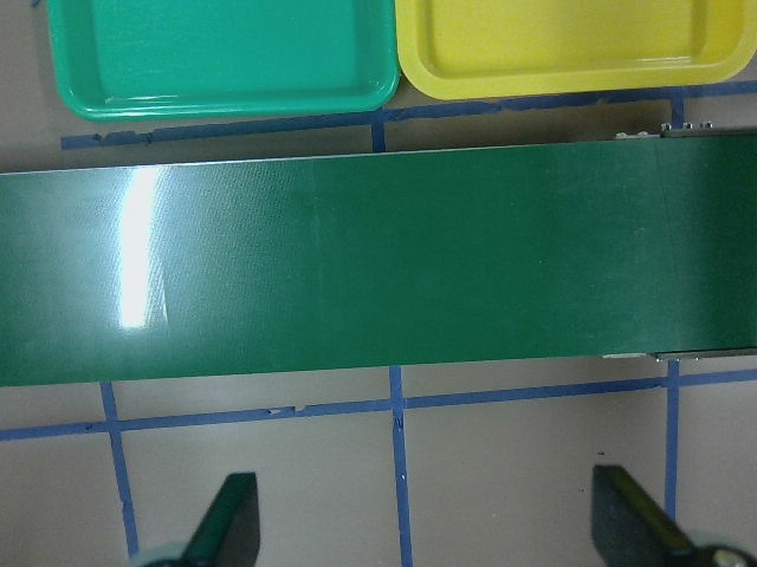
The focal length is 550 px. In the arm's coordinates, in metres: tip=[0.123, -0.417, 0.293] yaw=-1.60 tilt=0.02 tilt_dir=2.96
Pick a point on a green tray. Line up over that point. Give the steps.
Green tray: pixel (135, 58)
Spot straight below the gripper: (400, 329)
Error right in the picture ≈ -0.199 m
Error up in the picture ≈ 0.203 m
Picture right, in the arm's axes = (cos(yaw), sin(yaw)) = (cos(-1.60), sin(-1.60)) = (-0.029, -1.000)
Picture up, in the arm's axes = (-sin(yaw), cos(yaw)) = (1.000, -0.029)
Move = error right × picture right + error up × picture up = -0.199 × (-0.029, -1.000) + 0.203 × (1.000, -0.029) = (0.209, 0.193) m
Goal = tip + move = (0.123, -0.417) + (0.209, 0.193) = (0.332, -0.224) m
Distance to move = √(0.209² + 0.193²) = 0.284 m
Already lined up (within 0.02 m)? 0.284 ≥ 0.02, so no
